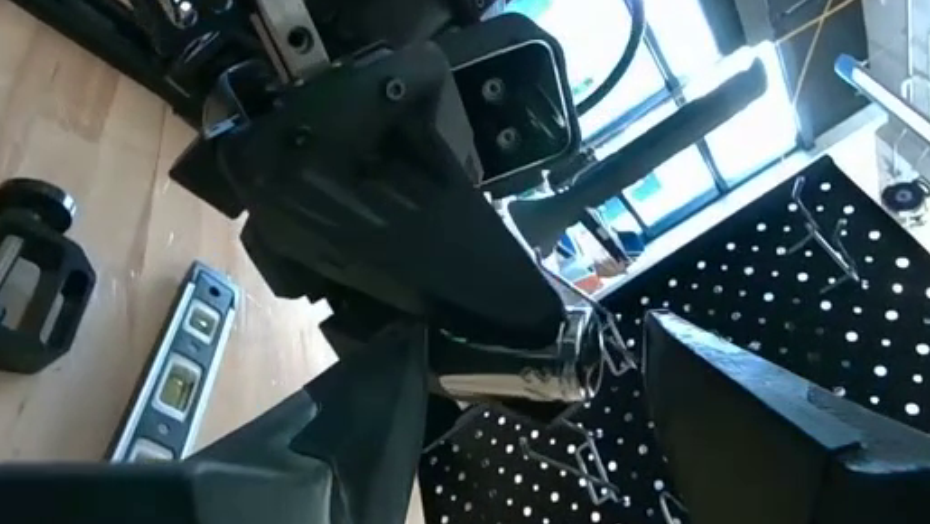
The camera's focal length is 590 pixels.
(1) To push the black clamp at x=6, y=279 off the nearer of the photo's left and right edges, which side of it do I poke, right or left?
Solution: right
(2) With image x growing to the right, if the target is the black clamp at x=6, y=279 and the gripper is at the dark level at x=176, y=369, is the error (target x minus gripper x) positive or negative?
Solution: negative
